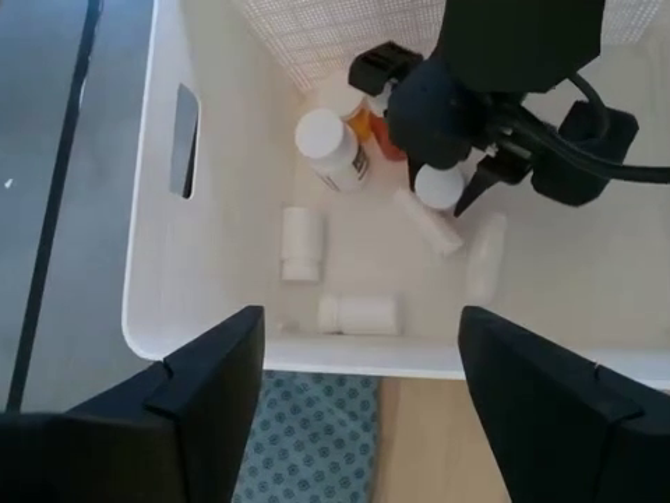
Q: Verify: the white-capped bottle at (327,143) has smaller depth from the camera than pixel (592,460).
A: no
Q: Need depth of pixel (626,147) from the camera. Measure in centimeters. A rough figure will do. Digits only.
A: 28
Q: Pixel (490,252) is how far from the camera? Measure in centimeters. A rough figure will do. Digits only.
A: 40
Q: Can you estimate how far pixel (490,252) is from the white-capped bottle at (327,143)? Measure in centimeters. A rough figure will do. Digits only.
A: 17
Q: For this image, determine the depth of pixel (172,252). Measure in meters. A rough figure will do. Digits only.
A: 0.29
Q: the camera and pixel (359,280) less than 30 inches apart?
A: yes
